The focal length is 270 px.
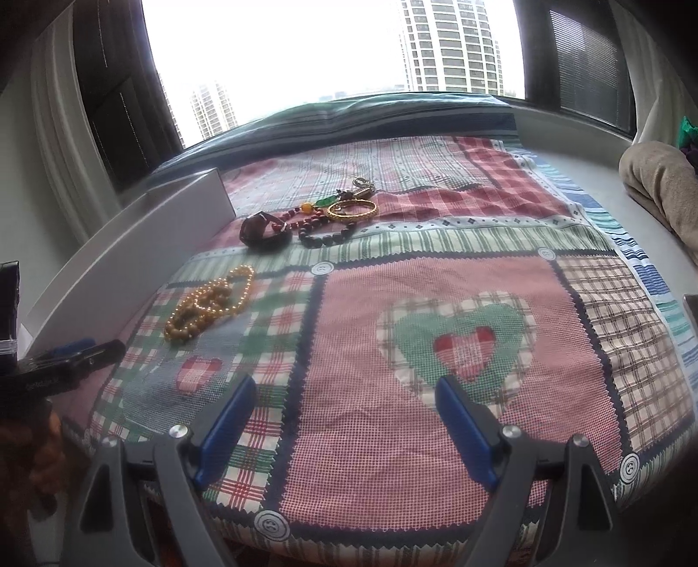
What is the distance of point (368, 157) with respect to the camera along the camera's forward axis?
0.519 meters

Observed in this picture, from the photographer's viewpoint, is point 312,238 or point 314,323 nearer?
point 314,323

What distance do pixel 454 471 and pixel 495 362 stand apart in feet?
0.262

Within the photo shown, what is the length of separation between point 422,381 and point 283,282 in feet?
0.557

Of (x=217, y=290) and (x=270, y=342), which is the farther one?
(x=217, y=290)

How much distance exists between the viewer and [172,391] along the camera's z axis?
0.634 ft

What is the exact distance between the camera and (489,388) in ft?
0.494

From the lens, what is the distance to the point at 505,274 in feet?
0.727

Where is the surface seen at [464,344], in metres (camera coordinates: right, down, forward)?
(0.087, 0.032, 0.179)

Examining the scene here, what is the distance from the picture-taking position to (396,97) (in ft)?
1.836

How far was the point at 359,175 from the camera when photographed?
1.499ft

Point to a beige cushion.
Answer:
(659, 183)

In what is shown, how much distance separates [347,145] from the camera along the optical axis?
1.931 feet

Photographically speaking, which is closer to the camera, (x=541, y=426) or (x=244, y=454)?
(x=541, y=426)

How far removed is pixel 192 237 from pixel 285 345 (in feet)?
0.921

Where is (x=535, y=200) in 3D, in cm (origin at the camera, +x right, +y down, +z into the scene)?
(28.5, -14.9, 30.4)

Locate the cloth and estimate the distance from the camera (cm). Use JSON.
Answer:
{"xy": [436, 305], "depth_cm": 21.1}

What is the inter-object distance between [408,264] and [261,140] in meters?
0.631

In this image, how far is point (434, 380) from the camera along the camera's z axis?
167mm
